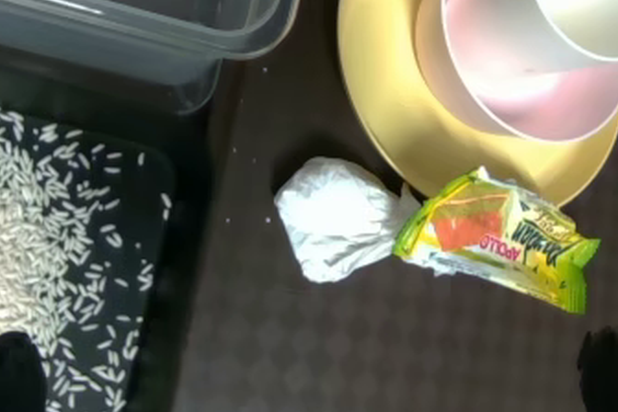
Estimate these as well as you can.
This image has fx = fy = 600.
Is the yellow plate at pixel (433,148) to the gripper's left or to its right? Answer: With the gripper as reference, the yellow plate at pixel (433,148) sits to the right.
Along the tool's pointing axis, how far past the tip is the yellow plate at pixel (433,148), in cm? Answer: In the pointing direction, the distance still to close between the jaws and the yellow plate at pixel (433,148) is 21.4 centimeters.
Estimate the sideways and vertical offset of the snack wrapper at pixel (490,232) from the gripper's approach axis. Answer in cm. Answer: The alignment correction needed for the snack wrapper at pixel (490,232) in the gripper's own frame is 8.9 centimeters to the right and 9.1 centimeters down.
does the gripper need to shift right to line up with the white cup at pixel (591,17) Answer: yes
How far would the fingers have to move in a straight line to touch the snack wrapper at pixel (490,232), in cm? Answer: The Euclidean distance from the gripper fingertips to the snack wrapper at pixel (490,232) is 21.4 centimeters.
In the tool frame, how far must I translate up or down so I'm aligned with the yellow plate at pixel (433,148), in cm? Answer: In the tool frame, the vertical correction needed to align with the yellow plate at pixel (433,148) is 6.6 centimeters down.
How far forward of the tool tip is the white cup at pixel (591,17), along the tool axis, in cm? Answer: Ignoring sideways offset, the white cup at pixel (591,17) is ahead of the fingertips along the gripper's pointing direction by 19.9 centimeters.
